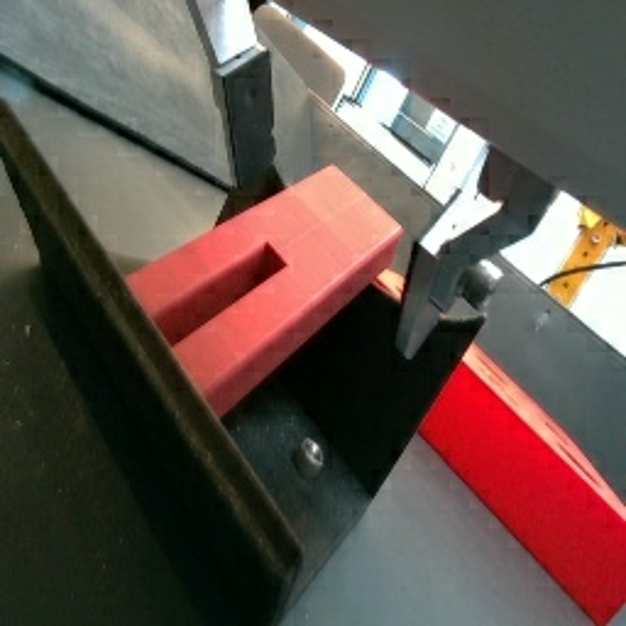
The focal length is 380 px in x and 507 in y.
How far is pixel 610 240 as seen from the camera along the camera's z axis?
533 millimetres

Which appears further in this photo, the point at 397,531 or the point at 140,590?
the point at 397,531

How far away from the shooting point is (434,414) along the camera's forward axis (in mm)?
268

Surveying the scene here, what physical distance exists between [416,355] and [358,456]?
0.04 m

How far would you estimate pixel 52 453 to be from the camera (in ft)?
0.28

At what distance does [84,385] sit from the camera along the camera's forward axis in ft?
0.35

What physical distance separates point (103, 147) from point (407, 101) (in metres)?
2.67

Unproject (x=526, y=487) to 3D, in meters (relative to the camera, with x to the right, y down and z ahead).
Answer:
(0.144, 0.086, 0.247)

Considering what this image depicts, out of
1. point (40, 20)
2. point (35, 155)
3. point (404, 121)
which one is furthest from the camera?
point (404, 121)

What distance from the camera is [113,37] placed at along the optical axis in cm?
30.9

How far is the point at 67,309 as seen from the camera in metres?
0.12

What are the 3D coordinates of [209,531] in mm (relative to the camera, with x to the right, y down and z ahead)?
(-20, 35, 80)

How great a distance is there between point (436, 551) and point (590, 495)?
0.13 m

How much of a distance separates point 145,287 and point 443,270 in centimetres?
8.9

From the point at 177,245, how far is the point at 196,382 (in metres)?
0.14

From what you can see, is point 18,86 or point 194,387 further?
point 18,86

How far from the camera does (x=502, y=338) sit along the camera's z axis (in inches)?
20.39

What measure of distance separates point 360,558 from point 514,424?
165 millimetres

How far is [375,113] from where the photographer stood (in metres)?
2.62

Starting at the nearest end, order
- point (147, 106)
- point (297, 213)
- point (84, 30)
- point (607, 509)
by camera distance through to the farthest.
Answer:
1. point (297, 213)
2. point (607, 509)
3. point (84, 30)
4. point (147, 106)

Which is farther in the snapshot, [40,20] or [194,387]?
[40,20]

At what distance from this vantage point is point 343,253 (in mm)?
141

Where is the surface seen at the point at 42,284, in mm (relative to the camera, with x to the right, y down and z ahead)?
(-86, -7, 124)
